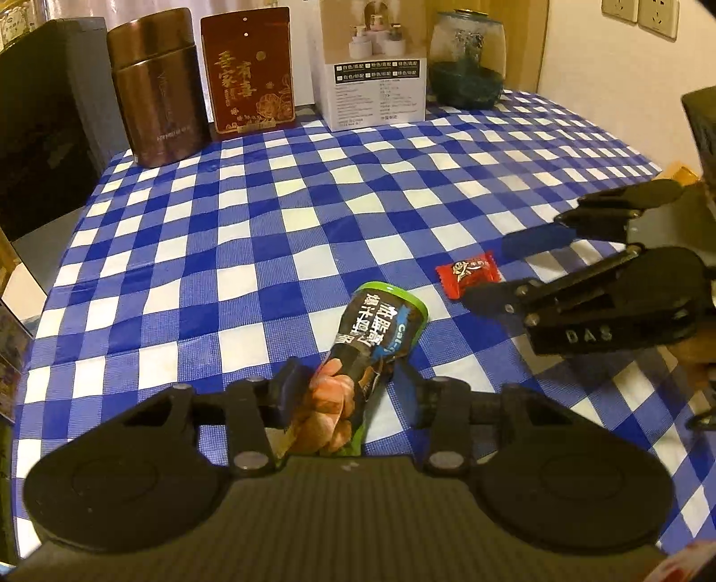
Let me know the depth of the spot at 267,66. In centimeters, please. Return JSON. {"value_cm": 32.8}
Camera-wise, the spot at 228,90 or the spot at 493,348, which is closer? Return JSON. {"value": "spot at 493,348"}
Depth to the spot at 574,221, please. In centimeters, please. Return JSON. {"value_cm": 17.7}
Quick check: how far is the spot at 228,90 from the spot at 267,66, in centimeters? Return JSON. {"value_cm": 5.5}
